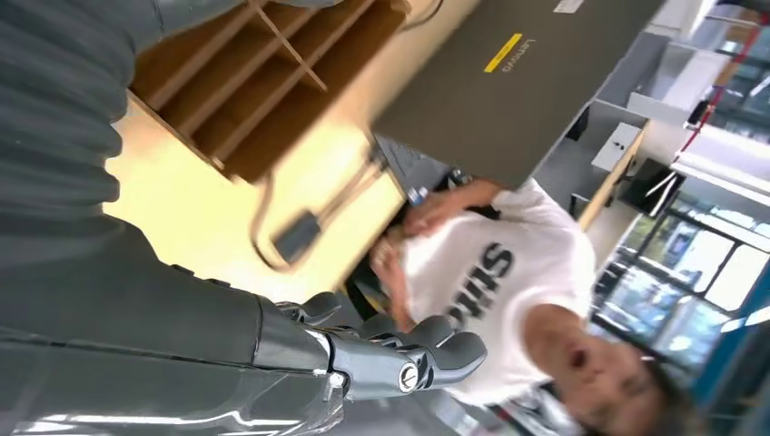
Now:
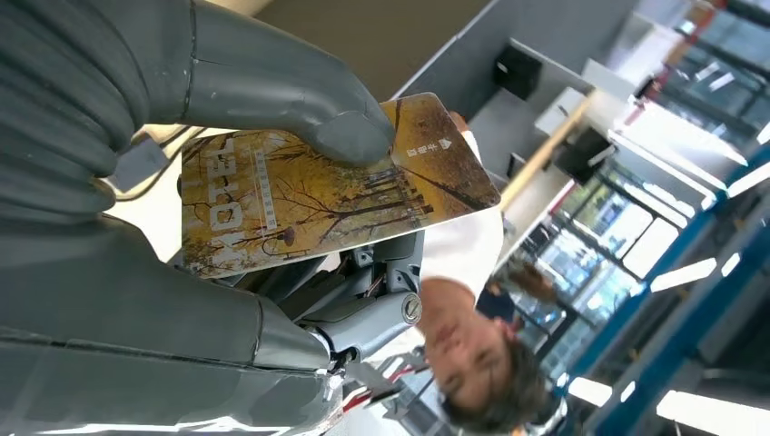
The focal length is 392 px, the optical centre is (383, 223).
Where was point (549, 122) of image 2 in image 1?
[607, 158]
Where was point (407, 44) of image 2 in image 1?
[536, 112]
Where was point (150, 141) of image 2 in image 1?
[307, 214]
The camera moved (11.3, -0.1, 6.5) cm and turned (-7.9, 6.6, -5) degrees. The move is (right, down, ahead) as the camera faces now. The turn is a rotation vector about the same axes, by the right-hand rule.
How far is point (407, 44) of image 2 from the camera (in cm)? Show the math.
In image 1: (536, 112)
Lens distortion: small
With the camera's turn undone = (536, 112) rotated by (7.9, -6.6, 5) degrees = (503, 69)
Disparity in x = 503 - 407 = 96 px
Pixels from centre = 503 - 383 = 120 px
Depth = (focal length · move right - pixels from centre · move ahead) / disparity = (392 · 11.3 - 120 · 6.5) / 96 = (4429.6 - 780) / 96 = 3649.6 / 96 = 38.0 cm
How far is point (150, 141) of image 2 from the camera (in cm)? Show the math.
In image 1: (307, 214)
Lens distortion: small
With the camera's turn undone = (307, 214) rotated by (7.9, -6.6, 5) degrees = (261, 149)
Disparity in x = 261 - 150 = 111 px
Pixels from centre = 261 - 383 = -122 px
Depth = (focal length · move right - pixels from centre · move ahead) / disparity = (392 · 11.3 - (-122) · 6.5) / 111 = (4429.6 - (-793)) / 111 = 5222.6 / 111 = 47.1 cm
